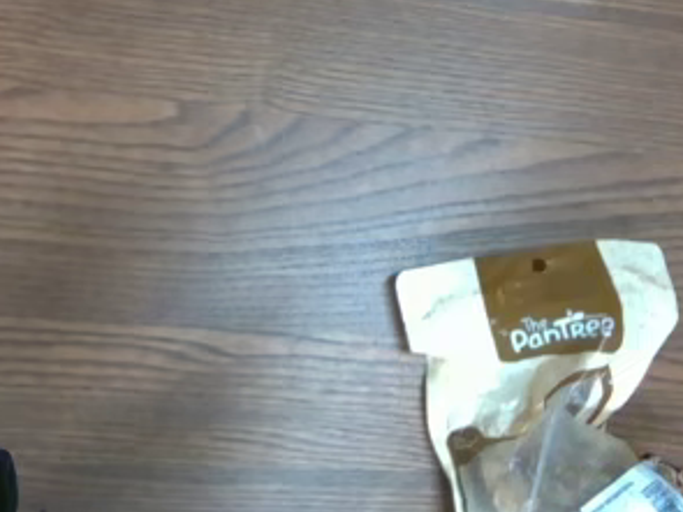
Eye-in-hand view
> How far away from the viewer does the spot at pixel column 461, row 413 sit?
It's 42.3 centimetres away.
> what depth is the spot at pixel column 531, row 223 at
Around 44.3 centimetres.
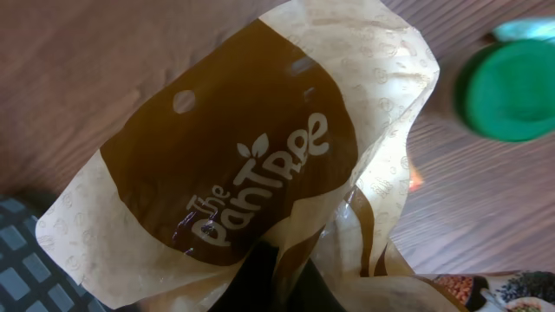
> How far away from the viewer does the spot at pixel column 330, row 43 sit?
It's 9.0 centimetres away.
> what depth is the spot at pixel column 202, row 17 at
Around 26.0 centimetres.
